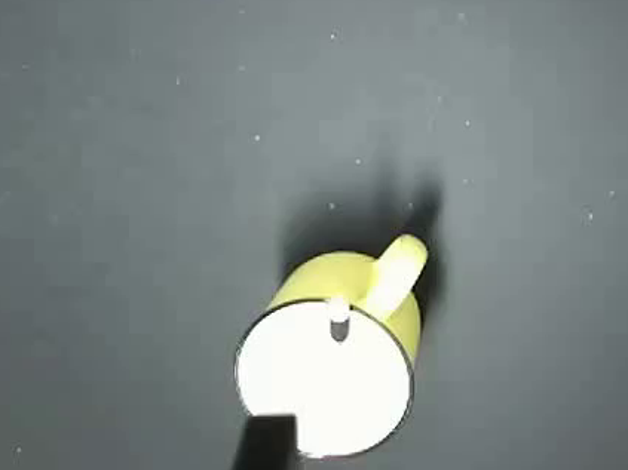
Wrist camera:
**What's the range from the camera to the surface at (416, 82)?**
Approximately 23.4in

**Does the surface at (557, 150) lie beyond 50in of the camera?**
No

**the depth at the surface at (357, 180)?**
Approximately 24.5in

